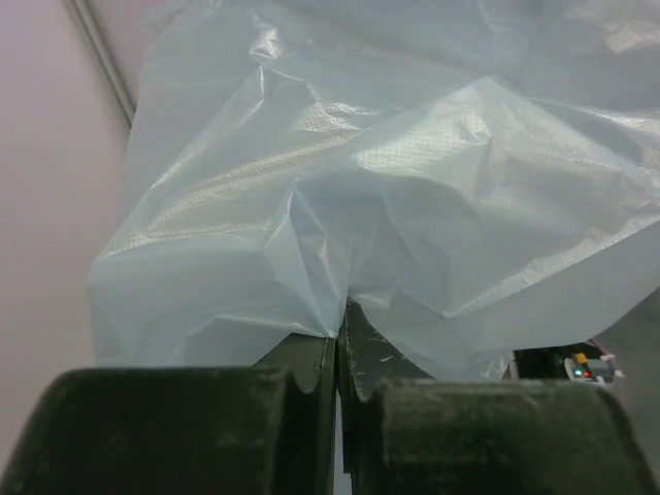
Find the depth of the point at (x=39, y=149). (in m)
About 0.668 m
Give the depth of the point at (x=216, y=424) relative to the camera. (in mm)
About 32 mm
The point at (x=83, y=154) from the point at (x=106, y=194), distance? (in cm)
About 8.8 cm
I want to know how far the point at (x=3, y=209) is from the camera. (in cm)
About 61.0 cm
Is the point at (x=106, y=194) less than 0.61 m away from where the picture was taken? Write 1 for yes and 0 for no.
0
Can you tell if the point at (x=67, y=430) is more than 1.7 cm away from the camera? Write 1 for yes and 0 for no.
1
